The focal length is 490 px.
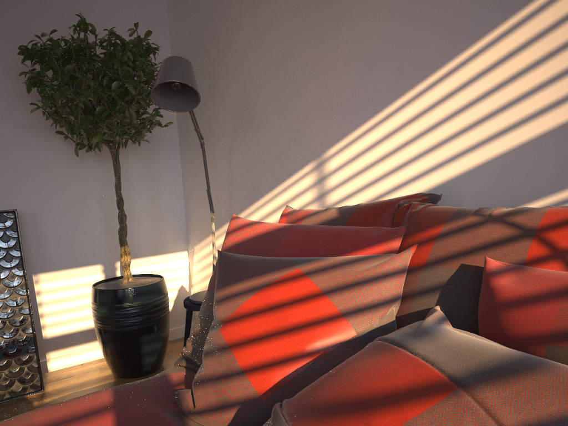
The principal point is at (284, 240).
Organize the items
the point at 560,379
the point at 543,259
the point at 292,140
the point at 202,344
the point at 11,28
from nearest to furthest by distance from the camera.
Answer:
the point at 560,379
the point at 543,259
the point at 202,344
the point at 292,140
the point at 11,28

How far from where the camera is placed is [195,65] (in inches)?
121

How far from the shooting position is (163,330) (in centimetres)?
287

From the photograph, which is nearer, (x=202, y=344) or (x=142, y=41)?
(x=202, y=344)

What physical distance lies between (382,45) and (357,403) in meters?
1.48

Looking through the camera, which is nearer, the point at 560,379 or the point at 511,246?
the point at 560,379

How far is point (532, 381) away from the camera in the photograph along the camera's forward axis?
68 cm

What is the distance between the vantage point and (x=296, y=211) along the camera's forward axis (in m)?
2.06

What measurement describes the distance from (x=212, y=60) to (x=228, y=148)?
0.53m

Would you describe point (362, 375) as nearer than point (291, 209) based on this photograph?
Yes

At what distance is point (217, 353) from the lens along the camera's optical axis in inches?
50.8

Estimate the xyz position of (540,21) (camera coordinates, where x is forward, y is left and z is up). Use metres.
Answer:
(1.37, -0.72, 0.61)

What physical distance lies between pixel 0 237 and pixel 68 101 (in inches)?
33.2

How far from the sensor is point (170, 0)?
10.6ft

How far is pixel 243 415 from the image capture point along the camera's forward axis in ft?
3.78

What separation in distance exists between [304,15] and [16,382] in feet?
7.88

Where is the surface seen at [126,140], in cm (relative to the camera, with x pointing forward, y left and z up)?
(294, 94, 60)

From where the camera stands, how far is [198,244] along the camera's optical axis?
336 cm

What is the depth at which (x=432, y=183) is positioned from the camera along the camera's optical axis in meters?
1.74

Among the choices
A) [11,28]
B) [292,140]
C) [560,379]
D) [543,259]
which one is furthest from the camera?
[11,28]

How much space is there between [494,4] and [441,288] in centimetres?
89

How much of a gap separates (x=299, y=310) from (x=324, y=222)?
0.60 m

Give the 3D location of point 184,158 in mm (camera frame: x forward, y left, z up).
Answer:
(3368, 683, 560)
